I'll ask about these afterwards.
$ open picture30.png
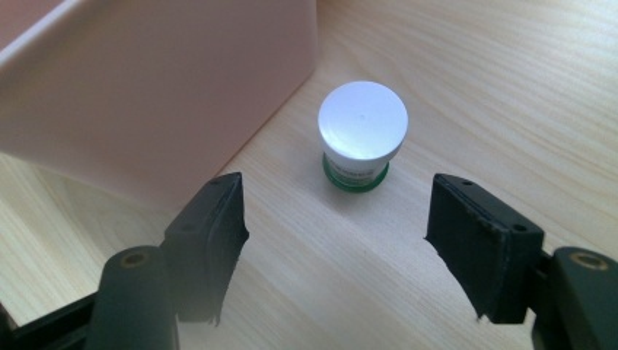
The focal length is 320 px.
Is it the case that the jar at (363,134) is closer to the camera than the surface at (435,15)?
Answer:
Yes
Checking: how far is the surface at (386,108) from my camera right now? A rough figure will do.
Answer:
About 0.14 m
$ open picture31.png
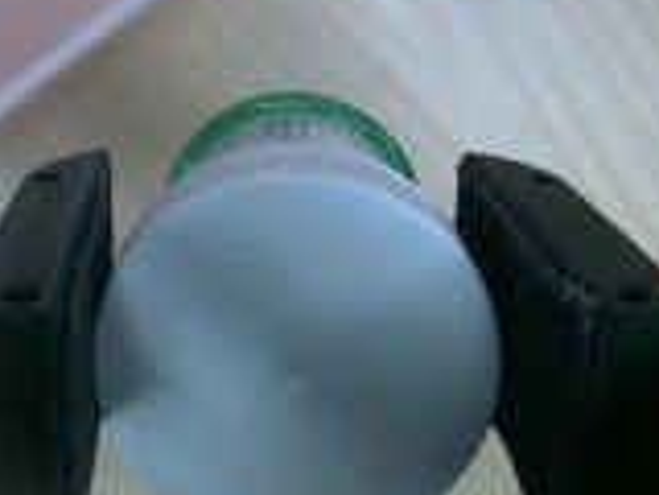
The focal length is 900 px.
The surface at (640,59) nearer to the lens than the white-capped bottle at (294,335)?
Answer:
No
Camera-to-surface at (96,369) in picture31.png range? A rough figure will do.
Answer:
About 0.08 m
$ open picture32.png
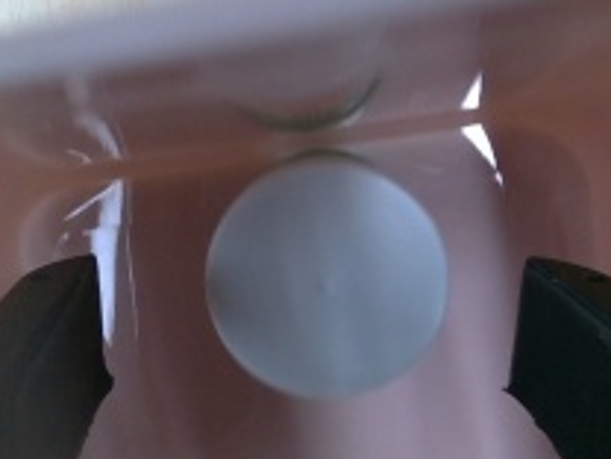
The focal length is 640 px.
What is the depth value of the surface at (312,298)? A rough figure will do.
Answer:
About 0.11 m
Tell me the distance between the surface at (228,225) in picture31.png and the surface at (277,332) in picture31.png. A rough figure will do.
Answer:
About 0.01 m
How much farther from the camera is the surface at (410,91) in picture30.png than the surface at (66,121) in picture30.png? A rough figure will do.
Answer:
About 0.11 m
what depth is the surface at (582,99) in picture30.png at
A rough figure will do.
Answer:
About 0.19 m
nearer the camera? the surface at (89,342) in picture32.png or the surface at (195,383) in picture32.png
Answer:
The surface at (89,342) in picture32.png
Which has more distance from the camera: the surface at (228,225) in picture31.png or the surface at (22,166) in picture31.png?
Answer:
The surface at (22,166) in picture31.png
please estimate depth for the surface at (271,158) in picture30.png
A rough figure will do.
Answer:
About 0.20 m
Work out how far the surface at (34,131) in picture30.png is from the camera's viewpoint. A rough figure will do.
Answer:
About 0.09 m
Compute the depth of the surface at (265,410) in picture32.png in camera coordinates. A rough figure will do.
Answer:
About 0.16 m
